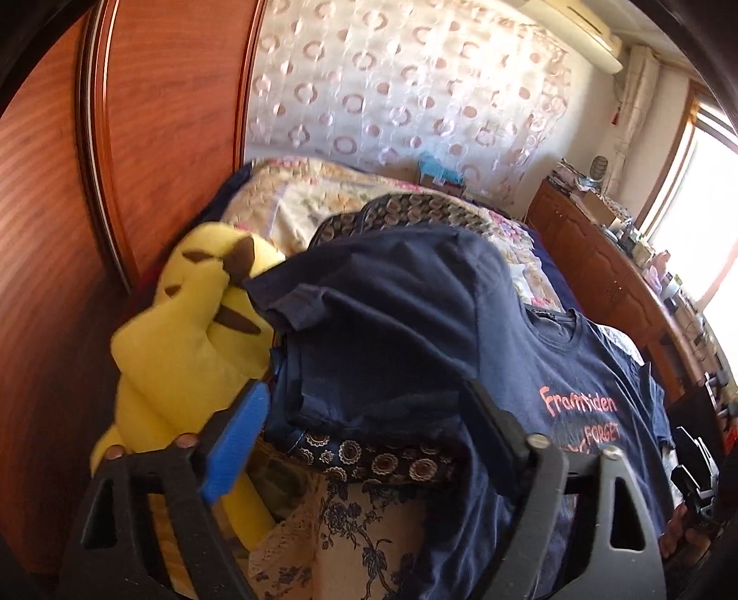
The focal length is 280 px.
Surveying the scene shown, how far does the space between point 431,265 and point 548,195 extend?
223.5 cm

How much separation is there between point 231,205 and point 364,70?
1.354 metres

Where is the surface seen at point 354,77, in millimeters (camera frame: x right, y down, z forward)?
(-47, -1454, 1339)

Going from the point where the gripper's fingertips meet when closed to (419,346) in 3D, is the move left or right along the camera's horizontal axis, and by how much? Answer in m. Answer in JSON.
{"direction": "right", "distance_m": 0.036}

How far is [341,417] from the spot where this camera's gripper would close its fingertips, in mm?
33

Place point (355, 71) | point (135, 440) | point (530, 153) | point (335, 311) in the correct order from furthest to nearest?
1. point (530, 153)
2. point (355, 71)
3. point (135, 440)
4. point (335, 311)

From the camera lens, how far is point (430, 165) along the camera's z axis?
1712mm

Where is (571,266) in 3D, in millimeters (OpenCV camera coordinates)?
(1393, -296, 1505)

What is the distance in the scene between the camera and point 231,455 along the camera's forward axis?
7.4 centimetres

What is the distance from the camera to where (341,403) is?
155 mm

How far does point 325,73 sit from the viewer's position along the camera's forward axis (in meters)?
1.315

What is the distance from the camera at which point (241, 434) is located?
0.083m

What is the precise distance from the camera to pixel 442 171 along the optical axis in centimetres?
171.3

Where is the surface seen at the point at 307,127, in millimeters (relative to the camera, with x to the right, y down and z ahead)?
(-357, -1217, 1594)

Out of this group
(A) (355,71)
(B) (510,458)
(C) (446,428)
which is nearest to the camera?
(B) (510,458)

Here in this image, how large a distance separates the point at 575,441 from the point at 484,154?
201.6 cm

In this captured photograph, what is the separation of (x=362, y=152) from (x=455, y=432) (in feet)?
6.423

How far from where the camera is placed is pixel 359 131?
5.319 feet

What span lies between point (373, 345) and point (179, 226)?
2.418 ft

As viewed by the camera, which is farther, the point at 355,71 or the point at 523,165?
the point at 523,165

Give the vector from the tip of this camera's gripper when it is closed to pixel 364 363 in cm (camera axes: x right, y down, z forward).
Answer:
(0.2, -0.3, 4.0)

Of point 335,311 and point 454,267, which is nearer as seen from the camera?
point 335,311

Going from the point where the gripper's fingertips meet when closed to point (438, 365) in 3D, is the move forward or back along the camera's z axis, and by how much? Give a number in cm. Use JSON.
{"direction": "forward", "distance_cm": 4.0}

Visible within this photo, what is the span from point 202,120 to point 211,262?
58.4 cm

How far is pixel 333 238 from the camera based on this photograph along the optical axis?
0.773 ft

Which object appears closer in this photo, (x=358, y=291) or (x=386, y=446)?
(x=386, y=446)

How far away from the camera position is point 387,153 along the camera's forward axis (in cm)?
173.8
